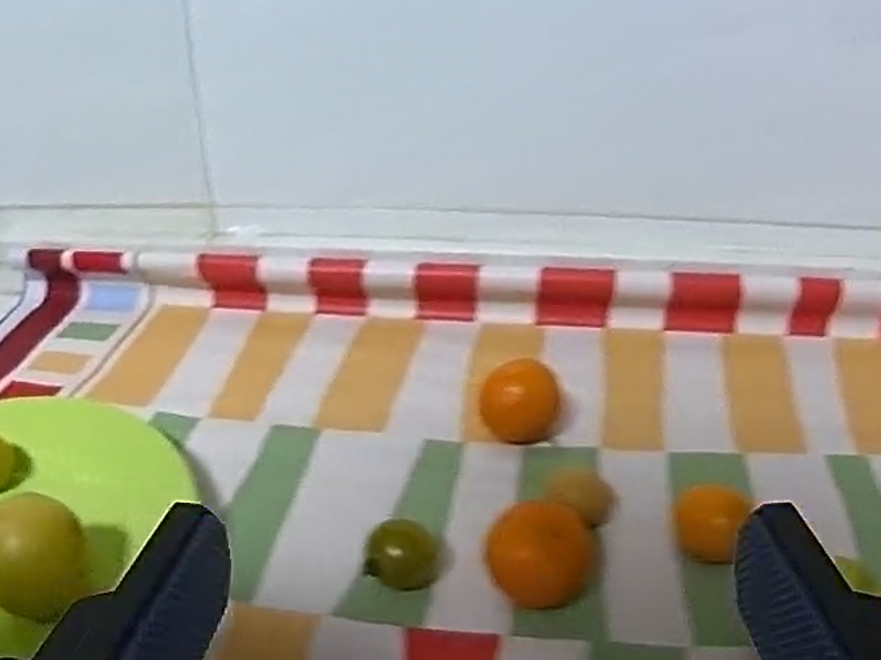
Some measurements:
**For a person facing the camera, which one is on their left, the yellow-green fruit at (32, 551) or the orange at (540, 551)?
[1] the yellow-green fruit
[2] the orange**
[2]

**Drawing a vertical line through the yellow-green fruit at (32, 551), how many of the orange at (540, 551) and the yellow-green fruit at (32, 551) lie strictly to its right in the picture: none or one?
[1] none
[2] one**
[2]

